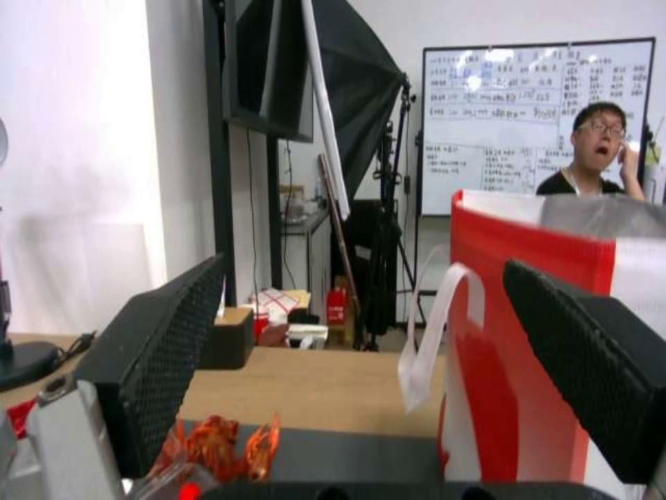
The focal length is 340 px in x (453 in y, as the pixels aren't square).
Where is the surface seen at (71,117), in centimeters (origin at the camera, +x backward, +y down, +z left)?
(-76.6, -23.1, 59.9)

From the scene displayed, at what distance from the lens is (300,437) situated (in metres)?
0.54

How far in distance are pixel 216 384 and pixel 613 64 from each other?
2.78 m

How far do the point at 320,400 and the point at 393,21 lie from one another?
237.9 cm

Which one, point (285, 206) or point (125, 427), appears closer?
point (125, 427)

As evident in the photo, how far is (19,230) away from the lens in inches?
32.77

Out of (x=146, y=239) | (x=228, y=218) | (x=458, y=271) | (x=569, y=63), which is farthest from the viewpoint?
(x=569, y=63)

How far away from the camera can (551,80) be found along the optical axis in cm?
223.3

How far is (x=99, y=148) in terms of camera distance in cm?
77.1

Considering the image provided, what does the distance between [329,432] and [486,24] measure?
8.314ft

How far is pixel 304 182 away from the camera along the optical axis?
2.72 meters

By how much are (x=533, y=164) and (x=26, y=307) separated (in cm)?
268.4

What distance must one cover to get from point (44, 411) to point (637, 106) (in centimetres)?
305.0

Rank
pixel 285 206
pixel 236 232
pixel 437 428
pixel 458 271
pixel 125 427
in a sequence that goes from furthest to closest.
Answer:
pixel 285 206 → pixel 236 232 → pixel 437 428 → pixel 458 271 → pixel 125 427

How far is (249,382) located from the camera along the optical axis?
67.8 centimetres

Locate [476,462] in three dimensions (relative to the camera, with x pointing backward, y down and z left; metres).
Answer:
(-0.285, 0.134, -0.122)

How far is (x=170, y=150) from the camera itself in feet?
2.67

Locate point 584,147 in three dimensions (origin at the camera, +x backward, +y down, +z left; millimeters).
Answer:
(-1505, -351, -1130)

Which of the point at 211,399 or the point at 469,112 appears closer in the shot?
the point at 211,399

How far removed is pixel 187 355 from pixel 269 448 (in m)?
0.45

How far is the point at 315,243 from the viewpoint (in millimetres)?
2030

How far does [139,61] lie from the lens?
73.3 centimetres

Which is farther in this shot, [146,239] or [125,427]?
[146,239]
